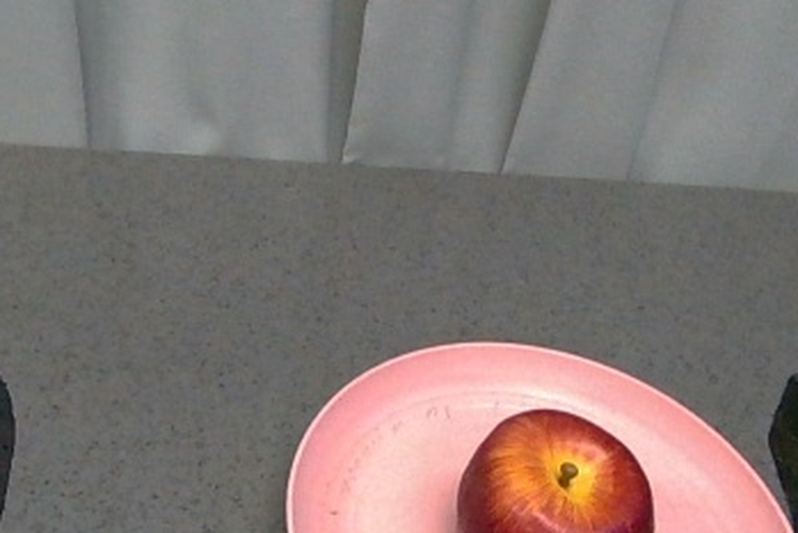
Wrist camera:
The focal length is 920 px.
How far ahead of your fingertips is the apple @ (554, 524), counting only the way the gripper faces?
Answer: Approx. 16.4 centimetres
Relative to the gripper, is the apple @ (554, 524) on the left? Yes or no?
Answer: No
